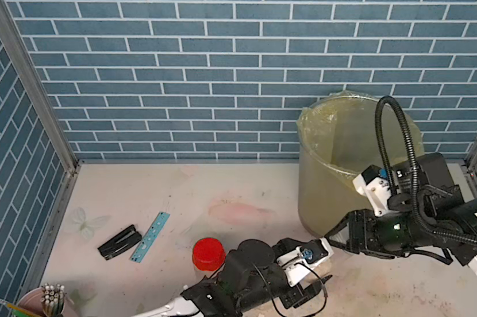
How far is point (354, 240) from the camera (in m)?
0.65
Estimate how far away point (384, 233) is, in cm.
63.4
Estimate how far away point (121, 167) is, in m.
1.24
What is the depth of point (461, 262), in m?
0.53
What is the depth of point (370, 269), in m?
1.01
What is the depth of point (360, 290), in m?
0.98
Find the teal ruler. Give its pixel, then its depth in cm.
(152, 234), 107.4 cm
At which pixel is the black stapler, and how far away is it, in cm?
(126, 238), 103.4 cm
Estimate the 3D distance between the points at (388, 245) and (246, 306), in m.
0.24
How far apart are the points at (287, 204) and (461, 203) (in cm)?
60.4
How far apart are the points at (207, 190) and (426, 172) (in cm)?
71.0
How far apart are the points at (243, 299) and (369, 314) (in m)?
0.41
